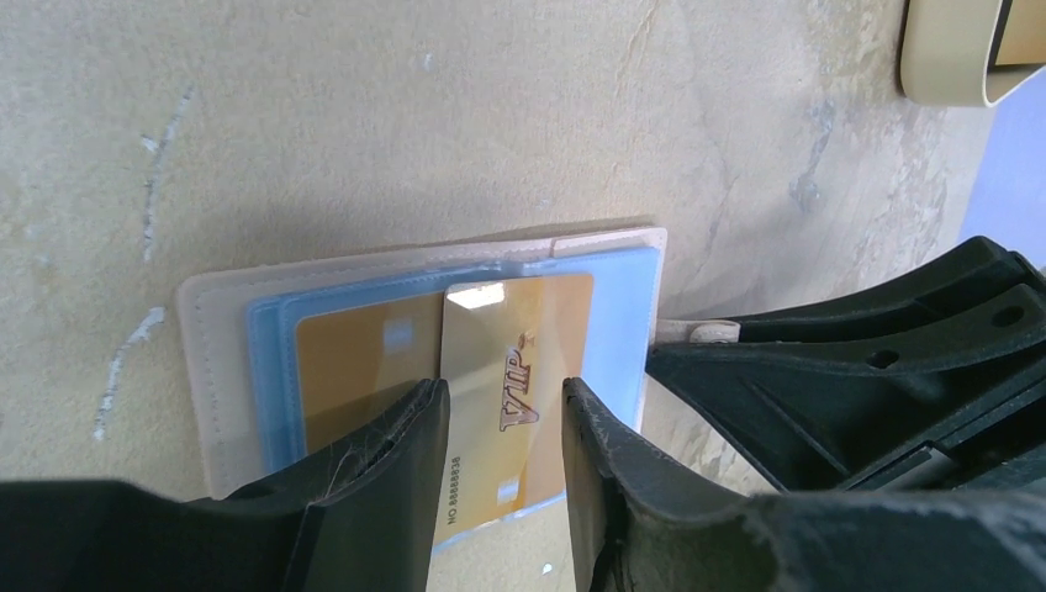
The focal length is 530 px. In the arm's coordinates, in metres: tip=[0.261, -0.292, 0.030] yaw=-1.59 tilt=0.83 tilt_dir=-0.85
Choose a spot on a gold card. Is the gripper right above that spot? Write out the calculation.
Gold card: pixel (513, 320)
Spot straight below the gripper: (467, 368)
Gap right in the image: about 0.017 m
Gap up in the image: about 0.012 m
Image right, in the arm's axes = (cos(yaw), sin(yaw)) = (cos(-1.59), sin(-1.59)) = (-0.019, -1.000)
Image up, in the arm's axes = (-sin(yaw), cos(yaw)) = (1.000, -0.019)
Move = gap right * image right + gap up * image up = 0.017 * (-0.019, -1.000) + 0.012 * (1.000, -0.019) = (0.012, -0.017) m
Goal = tip + move = (0.261, -0.292) + (0.012, -0.017) = (0.273, -0.309) m
Length of the move = sqrt(0.012^2 + (-0.017)^2) = 0.021 m
Lined up (within 0.02 m)? 0.021 >= 0.02, so no
